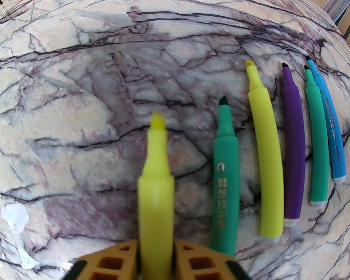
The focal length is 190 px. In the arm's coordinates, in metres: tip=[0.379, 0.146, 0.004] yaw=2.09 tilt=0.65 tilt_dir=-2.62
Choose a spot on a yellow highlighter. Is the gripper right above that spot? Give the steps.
Yellow highlighter: pixel (155, 175)
Where the gripper would land: (161, 233)
Error right in the image ≈ -0.004 m
Error up in the image ≈ 0.032 m
Image right, in the arm's axes = (cos(yaw), sin(yaw)) = (cos(2.09), sin(2.09)) = (-0.496, 0.868)
Image up, in the arm's axes = (-sin(yaw), cos(yaw)) = (-0.868, -0.496)
Move = error right × image right + error up × image up = -0.004 × (-0.496, 0.868) + 0.032 × (-0.868, -0.496) = (-0.026, -0.019) m
New position = tip + move = (0.379, 0.146) + (-0.026, -0.019) = (0.353, 0.127) m
Distance to move = √((-0.026)² + (-0.019)²) = 0.032 m
Lined up (within 0.02 m)? 0.032 ≥ 0.02, so no
